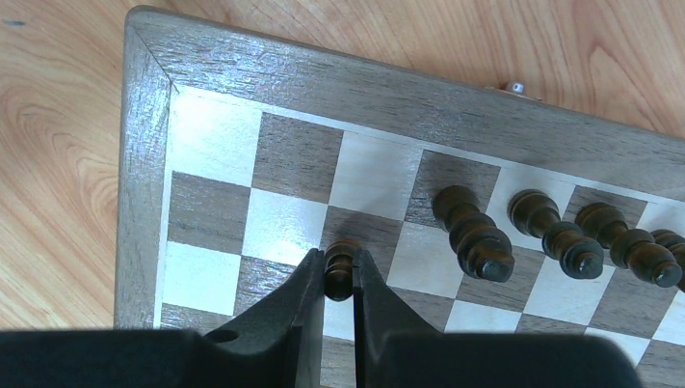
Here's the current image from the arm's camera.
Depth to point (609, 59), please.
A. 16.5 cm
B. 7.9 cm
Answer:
A. 16.5 cm
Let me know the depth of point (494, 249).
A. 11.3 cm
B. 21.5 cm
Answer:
A. 11.3 cm
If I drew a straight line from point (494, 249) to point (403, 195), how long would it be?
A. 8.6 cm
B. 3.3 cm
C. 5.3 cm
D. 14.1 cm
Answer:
C. 5.3 cm
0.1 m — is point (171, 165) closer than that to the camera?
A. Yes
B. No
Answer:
B. No
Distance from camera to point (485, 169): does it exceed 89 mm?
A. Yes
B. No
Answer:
A. Yes
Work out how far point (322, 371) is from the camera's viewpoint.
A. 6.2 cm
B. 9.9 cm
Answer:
B. 9.9 cm
